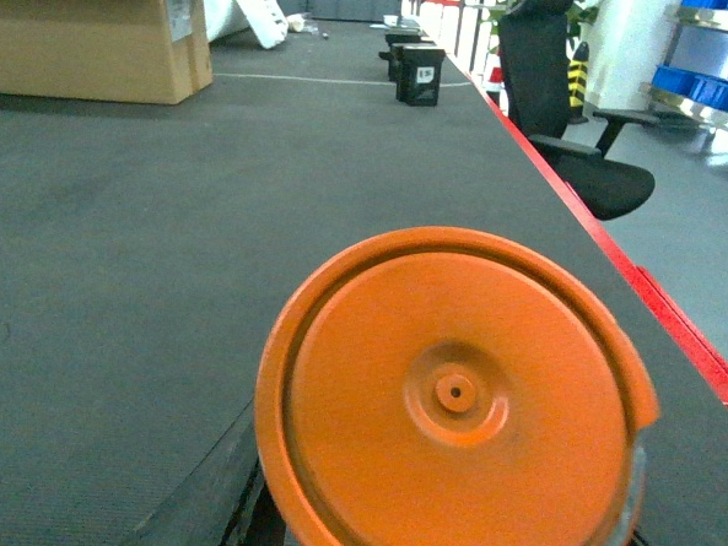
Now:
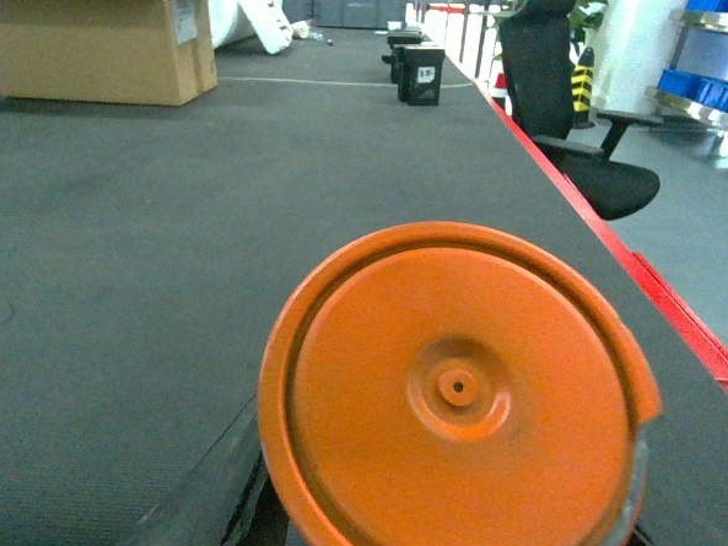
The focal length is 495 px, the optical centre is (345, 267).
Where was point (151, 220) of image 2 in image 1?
[149, 229]
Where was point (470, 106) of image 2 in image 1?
[469, 106]
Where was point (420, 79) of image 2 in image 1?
[419, 79]
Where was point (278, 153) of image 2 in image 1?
[276, 157]
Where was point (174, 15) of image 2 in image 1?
[170, 12]
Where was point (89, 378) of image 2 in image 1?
[89, 403]
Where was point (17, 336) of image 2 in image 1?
[14, 358]
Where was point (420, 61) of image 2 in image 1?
[419, 62]
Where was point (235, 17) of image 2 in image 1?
[229, 10]
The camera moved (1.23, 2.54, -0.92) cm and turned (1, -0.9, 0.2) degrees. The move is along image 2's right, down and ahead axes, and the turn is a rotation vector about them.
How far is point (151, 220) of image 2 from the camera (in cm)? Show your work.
Match in image 1: (149, 229)
Lens distortion: small
Without the rotation = (149, 229) rotated by (-1, 0.9, -0.2) degrees = (158, 239)
Disparity in y = 239 - 220 = 19 px
Pixels from centre = 239 - 267 = -28 px
Depth = (focal length * move down - pixels from centre * move ahead) / disparity = (495 * 2.54 - (-28) * (-0.92)) / 19 = (1257.3 - 25.76) / 19 = 1231.54 / 19 = 64.8 cm
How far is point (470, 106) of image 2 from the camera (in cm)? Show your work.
Match in image 1: (469, 106)
Lens distortion: small
Without the rotation = (469, 106) rotated by (-1, 0.9, -0.2) degrees = (476, 114)
Disparity in y = 114 - 106 = 8 px, too small to triangulate
Estimated depth ≈ 125.2 cm
